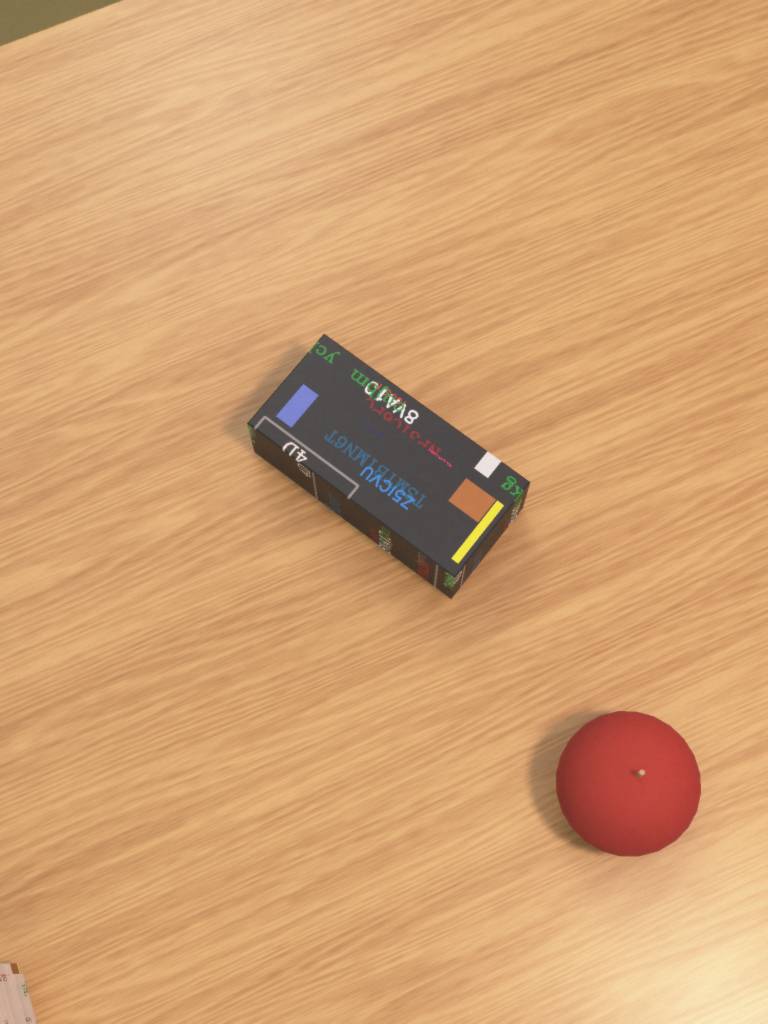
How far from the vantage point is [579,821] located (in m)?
0.710

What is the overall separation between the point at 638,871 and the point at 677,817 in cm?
6.0

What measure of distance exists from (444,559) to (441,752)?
0.337ft

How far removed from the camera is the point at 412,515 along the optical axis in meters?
0.755

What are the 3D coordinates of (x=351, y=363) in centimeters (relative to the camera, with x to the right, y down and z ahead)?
(-1.7, -7.9, 78.0)

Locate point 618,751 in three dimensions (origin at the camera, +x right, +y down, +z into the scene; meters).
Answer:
(0.112, 0.114, 0.702)

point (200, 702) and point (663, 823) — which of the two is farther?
point (200, 702)

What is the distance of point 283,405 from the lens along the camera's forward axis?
77.3cm

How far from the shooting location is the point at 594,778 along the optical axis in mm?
702

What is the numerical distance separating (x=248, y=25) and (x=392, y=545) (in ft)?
1.140

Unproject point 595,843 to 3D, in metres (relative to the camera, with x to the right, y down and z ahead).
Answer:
(0.103, 0.161, 0.714)

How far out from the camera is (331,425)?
769 millimetres

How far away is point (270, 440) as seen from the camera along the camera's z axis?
76.8 cm

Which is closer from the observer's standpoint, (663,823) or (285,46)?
(663,823)

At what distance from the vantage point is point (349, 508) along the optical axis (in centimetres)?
77.4

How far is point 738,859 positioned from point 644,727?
3.88 inches

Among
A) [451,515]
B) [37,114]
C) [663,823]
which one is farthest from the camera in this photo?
[37,114]

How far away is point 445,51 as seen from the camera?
89.1cm

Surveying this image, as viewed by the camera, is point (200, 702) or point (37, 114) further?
point (37, 114)

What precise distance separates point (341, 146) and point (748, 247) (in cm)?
24.6

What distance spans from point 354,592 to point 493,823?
0.466 ft

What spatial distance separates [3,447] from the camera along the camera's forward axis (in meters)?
0.816

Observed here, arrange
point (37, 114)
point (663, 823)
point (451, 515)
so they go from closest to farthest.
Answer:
point (663, 823) → point (451, 515) → point (37, 114)
